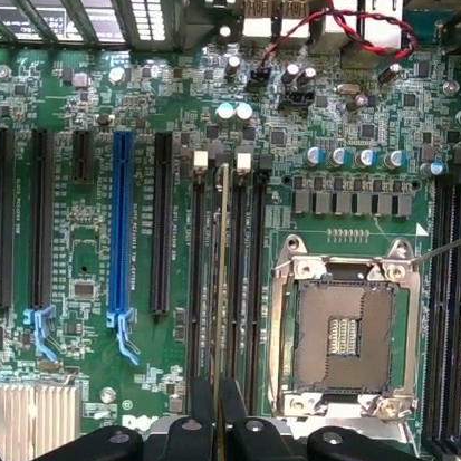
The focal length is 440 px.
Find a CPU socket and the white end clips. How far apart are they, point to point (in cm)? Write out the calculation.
CPU socket: at (345, 332), depth ≈ 22.8 cm
White end clips: at (201, 161), depth ≈ 20.8 cm
Offset in the image plane ≈ 11.4 cm
Depth offset = 22.8 - 20.8 = 2.0 cm
Total distance = √(offset in the image plane² + depth offset²) = √(11.4² + 2.0²) = 11.6 cm
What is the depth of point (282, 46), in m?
0.22
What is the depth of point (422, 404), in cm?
23.0
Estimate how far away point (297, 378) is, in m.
0.23
